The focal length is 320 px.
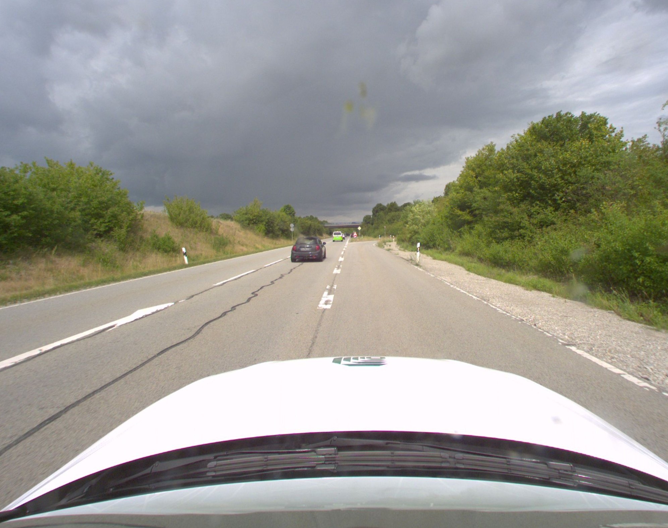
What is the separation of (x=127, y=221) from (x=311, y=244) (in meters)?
12.0

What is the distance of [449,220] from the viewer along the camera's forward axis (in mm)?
23908

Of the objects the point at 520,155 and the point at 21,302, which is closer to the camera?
the point at 21,302

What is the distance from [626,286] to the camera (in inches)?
288

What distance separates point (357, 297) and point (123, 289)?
703cm

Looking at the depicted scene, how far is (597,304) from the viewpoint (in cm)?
709

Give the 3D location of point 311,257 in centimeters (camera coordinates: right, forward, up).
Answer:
(-113, 1697, 39)

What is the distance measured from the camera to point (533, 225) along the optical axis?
13166 mm

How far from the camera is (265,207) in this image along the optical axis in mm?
53349

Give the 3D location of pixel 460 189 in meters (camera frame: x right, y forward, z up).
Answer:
(10.18, 24.93, 5.93)

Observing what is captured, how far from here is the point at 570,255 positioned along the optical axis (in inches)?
356

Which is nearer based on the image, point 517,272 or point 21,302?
point 21,302

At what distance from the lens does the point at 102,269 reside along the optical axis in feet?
52.6

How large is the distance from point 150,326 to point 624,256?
391 inches

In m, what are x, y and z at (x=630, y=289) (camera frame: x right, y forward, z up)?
(7.03, 7.34, -0.59)

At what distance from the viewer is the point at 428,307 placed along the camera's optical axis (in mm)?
6444

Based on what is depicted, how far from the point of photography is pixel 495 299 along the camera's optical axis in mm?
7301

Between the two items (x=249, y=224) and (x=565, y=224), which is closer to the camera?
(x=565, y=224)

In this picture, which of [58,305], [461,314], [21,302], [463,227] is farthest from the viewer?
[463,227]

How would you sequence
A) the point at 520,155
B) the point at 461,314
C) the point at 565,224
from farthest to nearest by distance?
the point at 520,155 → the point at 565,224 → the point at 461,314

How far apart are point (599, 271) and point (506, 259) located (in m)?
4.68

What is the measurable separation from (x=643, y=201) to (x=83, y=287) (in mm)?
18355

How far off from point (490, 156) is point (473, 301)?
1642 cm
